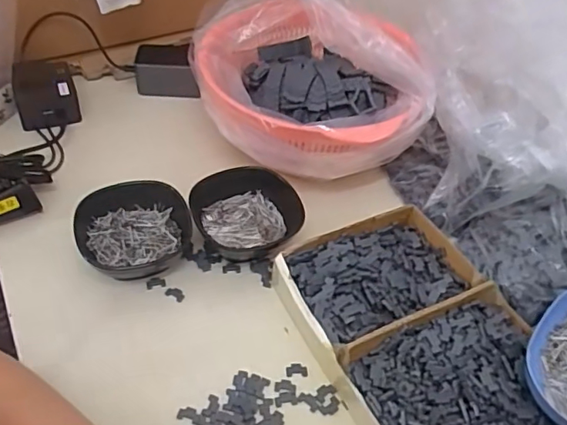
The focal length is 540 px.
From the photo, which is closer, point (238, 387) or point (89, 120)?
point (238, 387)

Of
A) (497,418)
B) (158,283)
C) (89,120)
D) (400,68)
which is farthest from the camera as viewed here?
(89,120)

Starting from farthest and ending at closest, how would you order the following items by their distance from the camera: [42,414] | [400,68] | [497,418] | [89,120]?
[89,120]
[400,68]
[497,418]
[42,414]

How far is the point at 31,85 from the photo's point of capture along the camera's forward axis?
62.4 cm

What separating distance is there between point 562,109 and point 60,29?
58.0cm

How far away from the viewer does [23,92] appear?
2.020ft

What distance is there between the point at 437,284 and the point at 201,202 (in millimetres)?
245

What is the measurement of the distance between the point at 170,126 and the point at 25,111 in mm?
179

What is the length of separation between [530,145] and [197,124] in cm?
40.9

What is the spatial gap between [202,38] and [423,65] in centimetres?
24.3

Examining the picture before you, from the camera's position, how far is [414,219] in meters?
0.557

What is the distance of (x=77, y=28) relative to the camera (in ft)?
2.228

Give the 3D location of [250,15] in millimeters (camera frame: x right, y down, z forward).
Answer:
(-40, -241, 657)

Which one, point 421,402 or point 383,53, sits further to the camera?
point 383,53

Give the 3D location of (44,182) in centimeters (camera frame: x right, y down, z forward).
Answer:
(-26.1, -3.2, 57.2)

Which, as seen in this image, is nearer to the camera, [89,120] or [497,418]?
[497,418]

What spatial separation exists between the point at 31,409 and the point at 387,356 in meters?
0.267

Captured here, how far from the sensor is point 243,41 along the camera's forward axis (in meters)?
0.655

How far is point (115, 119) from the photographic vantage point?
0.690 meters

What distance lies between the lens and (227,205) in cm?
56.7

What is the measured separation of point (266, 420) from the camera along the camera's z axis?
17.23 inches

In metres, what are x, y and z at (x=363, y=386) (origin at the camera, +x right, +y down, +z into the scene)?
(0.061, 0.135, 0.423)

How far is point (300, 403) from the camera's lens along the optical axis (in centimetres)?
45.2
